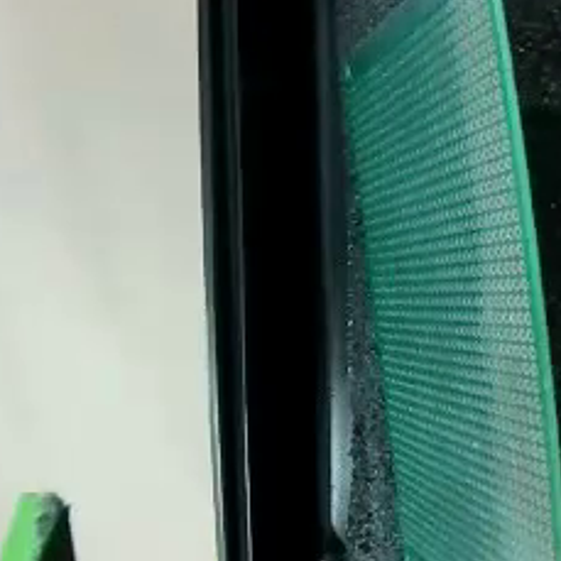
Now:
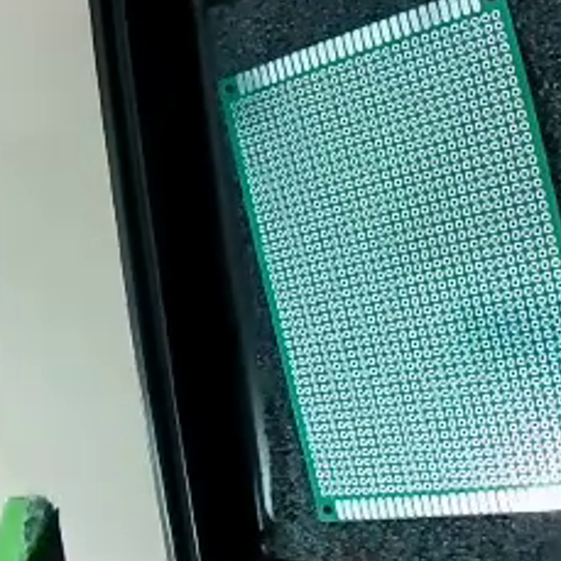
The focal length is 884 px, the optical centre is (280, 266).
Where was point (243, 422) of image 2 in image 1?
[319, 428]
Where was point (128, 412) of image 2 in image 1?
[207, 400]
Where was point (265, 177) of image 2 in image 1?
[380, 173]
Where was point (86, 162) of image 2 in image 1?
[191, 127]
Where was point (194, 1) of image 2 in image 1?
out of view
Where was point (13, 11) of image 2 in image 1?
out of view
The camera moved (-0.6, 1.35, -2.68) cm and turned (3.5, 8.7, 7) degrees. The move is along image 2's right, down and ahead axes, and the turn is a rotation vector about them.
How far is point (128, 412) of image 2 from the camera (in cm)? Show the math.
Same point in image 1: (207, 400)
Lens distortion: small
With the camera's turn undone = (207, 400) rotated by (-3.5, -8.7, -7) degrees = (89, 476)
Parallax in y = 476 - 412 = 64 px
Pixels from centre = 476 - 266 = 210 px
Depth = (focal length * move down - pixels from centre * move ahead) / parallax = (884 * 1.35 - 210 * (-2.68)) / 64 = (1193.4 - (-562.8)) / 64 = 1756.2 / 64 = 27.4 cm
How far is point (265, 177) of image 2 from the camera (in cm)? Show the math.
Same point in image 1: (380, 173)
Lens distortion: small
With the camera's turn undone = (380, 173) rotated by (-3.5, -8.7, -7) degrees = (237, 224)
Parallax in y = 224 - 177 = 47 px
Pixels from centre = 224 - 266 = -42 px
Depth = (focal length * move down - pixels from centre * move ahead) / parallax = (884 * 1.35 - (-42) * (-2.68)) / 47 = (1193.4 - 112.56) / 47 = 1080.84 / 47 = 23.0 cm
